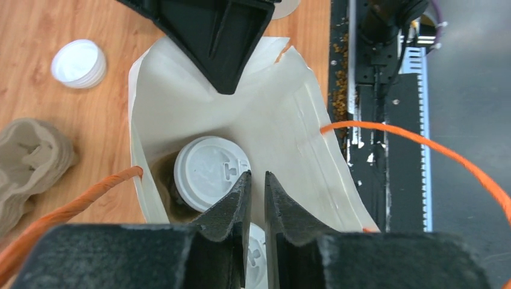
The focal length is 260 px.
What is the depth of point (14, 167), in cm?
40.8
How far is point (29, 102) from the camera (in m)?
0.490
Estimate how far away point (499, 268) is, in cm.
37.4
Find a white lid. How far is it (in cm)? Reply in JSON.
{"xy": [79, 63], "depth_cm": 46.6}
